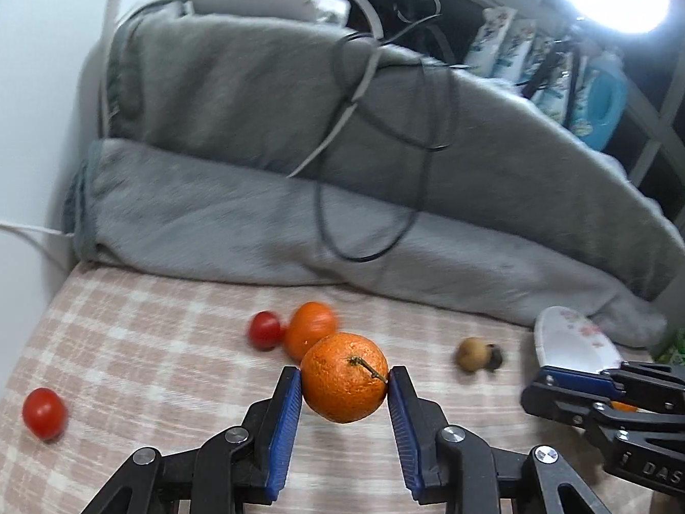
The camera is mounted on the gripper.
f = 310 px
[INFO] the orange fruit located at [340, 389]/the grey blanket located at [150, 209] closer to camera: orange fruit
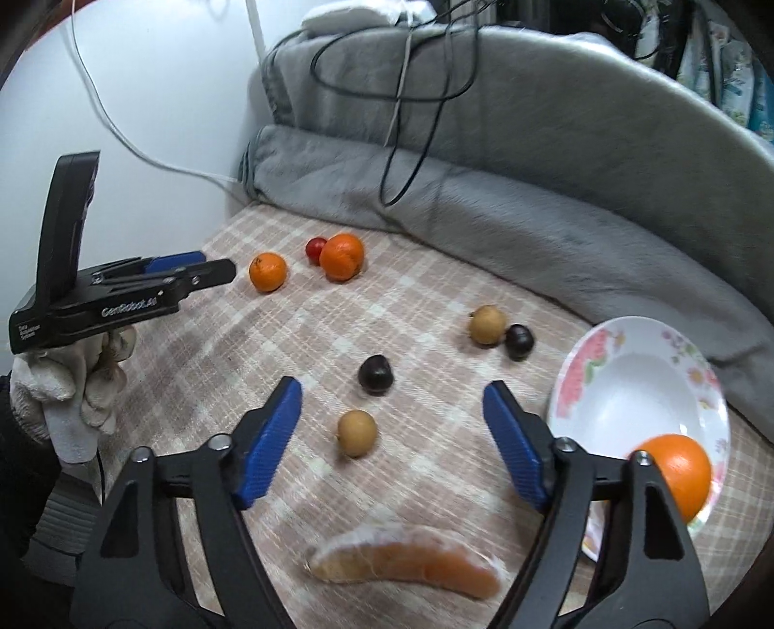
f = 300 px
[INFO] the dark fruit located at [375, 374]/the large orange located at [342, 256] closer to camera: dark fruit
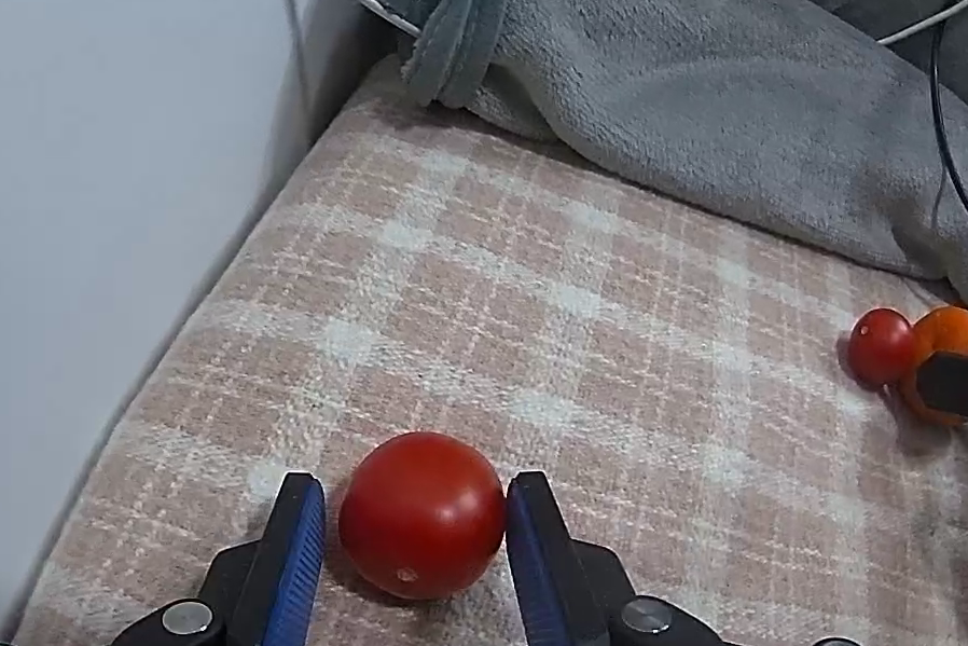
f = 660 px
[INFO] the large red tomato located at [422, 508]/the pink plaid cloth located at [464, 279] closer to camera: large red tomato
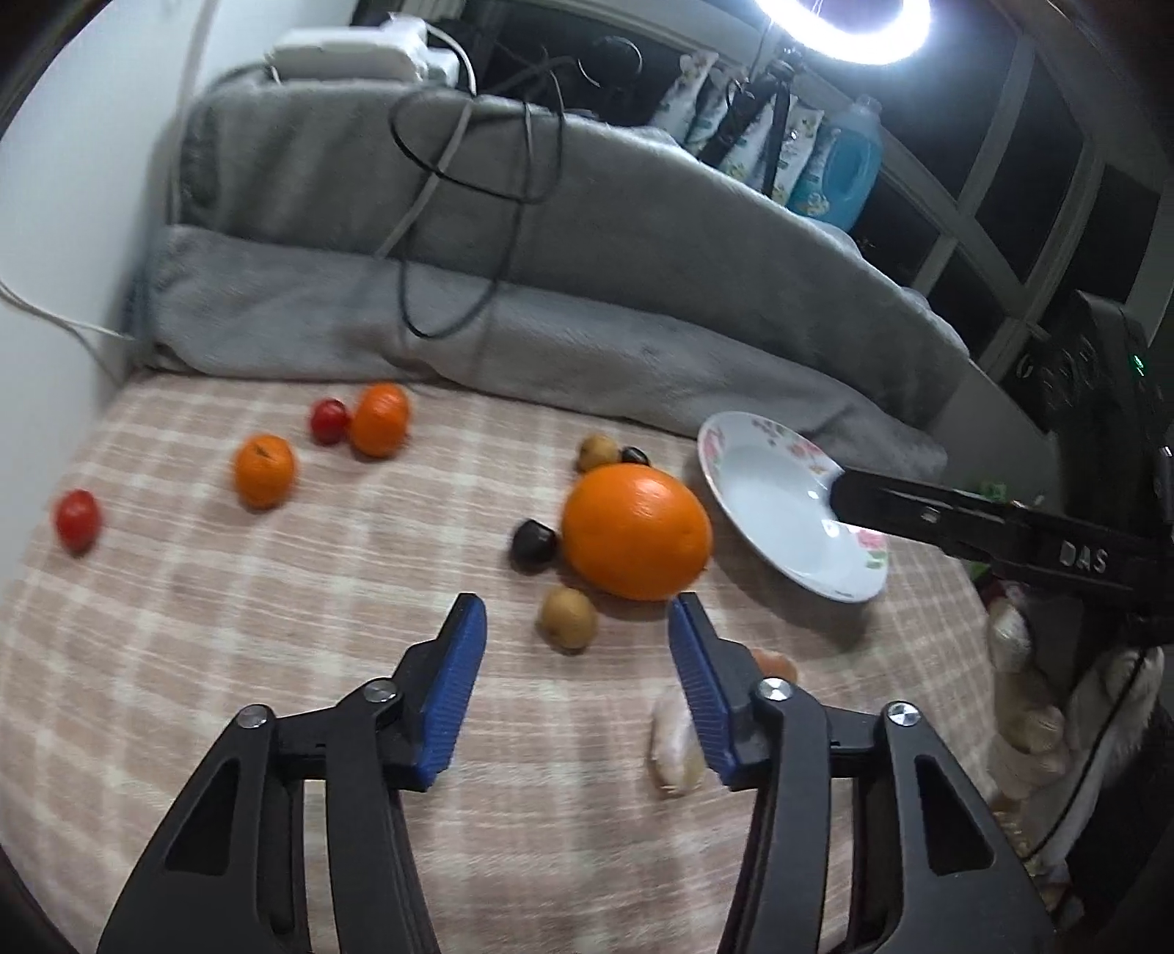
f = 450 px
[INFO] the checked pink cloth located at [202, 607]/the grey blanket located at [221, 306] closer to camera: checked pink cloth
